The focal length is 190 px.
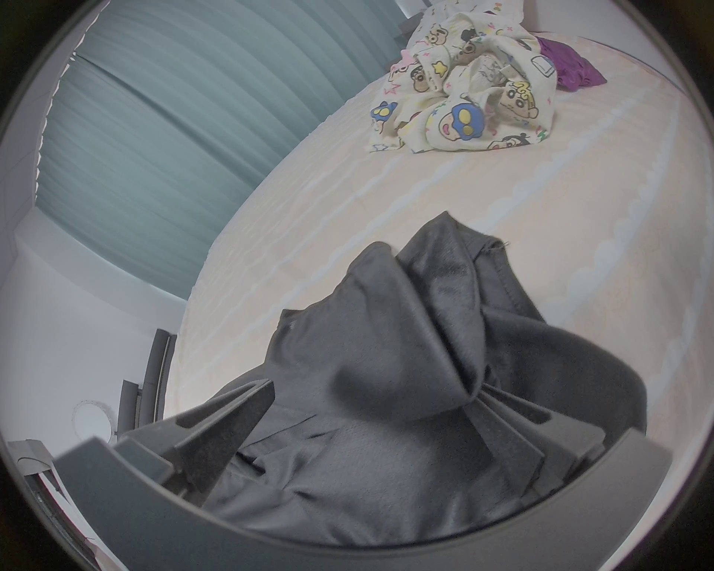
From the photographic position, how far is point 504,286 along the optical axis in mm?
95

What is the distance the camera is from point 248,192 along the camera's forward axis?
49.68 inches

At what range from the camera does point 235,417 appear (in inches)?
2.20

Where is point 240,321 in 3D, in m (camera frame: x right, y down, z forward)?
(-0.192, 0.059, 0.288)

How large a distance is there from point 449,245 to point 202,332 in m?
0.593

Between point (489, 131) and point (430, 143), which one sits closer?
point (489, 131)

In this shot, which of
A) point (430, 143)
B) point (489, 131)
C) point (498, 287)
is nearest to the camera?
point (498, 287)

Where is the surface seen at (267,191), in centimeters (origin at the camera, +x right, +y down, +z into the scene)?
(-33.4, -35.6, 64.5)

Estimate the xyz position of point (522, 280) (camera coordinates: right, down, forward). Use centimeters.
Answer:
(9.7, -0.3, 9.1)

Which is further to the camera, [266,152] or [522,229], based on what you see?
[266,152]

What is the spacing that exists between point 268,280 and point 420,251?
0.776 feet

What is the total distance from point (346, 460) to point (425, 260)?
135 mm

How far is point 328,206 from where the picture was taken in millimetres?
267

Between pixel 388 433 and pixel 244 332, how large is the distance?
25.7 centimetres

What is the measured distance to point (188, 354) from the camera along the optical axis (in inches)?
18.41

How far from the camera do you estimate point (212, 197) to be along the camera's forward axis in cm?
120.3

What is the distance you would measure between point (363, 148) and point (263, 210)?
378mm

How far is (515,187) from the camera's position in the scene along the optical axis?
112 millimetres

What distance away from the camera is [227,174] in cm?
111.9

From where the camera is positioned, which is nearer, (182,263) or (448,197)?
(448,197)

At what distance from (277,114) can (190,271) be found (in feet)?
5.558

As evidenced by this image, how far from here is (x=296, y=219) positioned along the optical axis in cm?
32.1

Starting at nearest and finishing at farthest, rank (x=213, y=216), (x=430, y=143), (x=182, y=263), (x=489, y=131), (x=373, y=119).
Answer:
(x=489, y=131) < (x=430, y=143) < (x=373, y=119) < (x=213, y=216) < (x=182, y=263)
